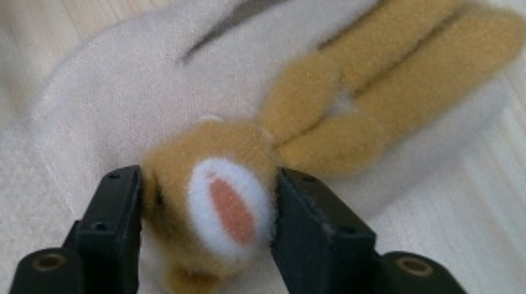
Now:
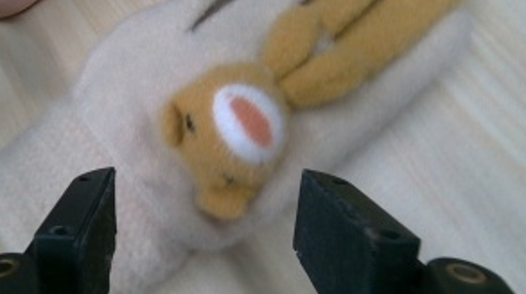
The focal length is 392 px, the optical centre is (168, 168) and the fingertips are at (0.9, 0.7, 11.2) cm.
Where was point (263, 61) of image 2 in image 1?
[263, 120]
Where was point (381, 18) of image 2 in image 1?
[411, 78]
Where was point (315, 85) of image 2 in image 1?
[322, 159]
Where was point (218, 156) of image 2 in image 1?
[188, 245]
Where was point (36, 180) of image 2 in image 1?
out of view
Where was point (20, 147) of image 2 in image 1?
out of view
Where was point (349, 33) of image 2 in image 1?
[371, 90]
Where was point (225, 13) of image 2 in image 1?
[227, 43]
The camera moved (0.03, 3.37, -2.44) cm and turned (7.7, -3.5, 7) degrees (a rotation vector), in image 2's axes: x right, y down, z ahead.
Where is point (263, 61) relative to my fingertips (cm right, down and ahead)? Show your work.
Match in image 1: (263, 120)
Lens distortion: small
With the camera's turn undone = (263, 120) rotated by (-7.7, 3.5, -7) degrees = (284, 160)
Parallax in y = 160 - 61 = 99 px
Pixels from centre = 160 - 168 = -8 px
Depth = (focal length × move down - pixels from centre × move ahead) / parallax = (392 × 3.37 - (-8) × (-2.44)) / 99 = (1321.04 - 19.52) / 99 = 1301.52 / 99 = 13.1 cm
Right of the camera = (x - centre x) × depth / focal length = (263 - 168) × 13.1 / 392 = 3.2 cm
Down from the camera = (y - centre y) × depth / focal length = (61 - 168) × 13.1 / 392 = -3.6 cm
From the fingertips = (right, down, depth) - fingertips = (3.2, -3.6, 13.1) - (0.9, 0.7, 11.2) = (2.3, -4.3, 1.9) cm
Between the fingers? no
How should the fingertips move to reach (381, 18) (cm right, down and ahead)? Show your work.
Match in image 1: (411, 78)
Lens distortion: small
With the camera's turn undone = (411, 78) rotated by (-7.7, 3.5, -7) degrees = (428, 99)
Parallax in y = 99 - 18 = 81 px
Pixels from centre = 99 - 168 = -69 px
Depth = (focal length × move down - pixels from centre × move ahead) / parallax = (392 × 3.37 - (-69) × (-2.44)) / 81 = (1321.04 - 168.36) / 81 = 1152.68 / 81 = 14.2 cm
Right of the camera = (x - centre x) × depth / focal length = (381 - 168) × 14.2 / 392 = 7.7 cm
Down from the camera = (y - centre y) × depth / focal length = (18 - 168) × 14.2 / 392 = -5.4 cm
From the fingertips = (right, down, depth) - fingertips = (7.7, -5.4, 14.2) - (0.9, 0.7, 11.2) = (6.8, -6.1, 3.0) cm
Between the fingers? no
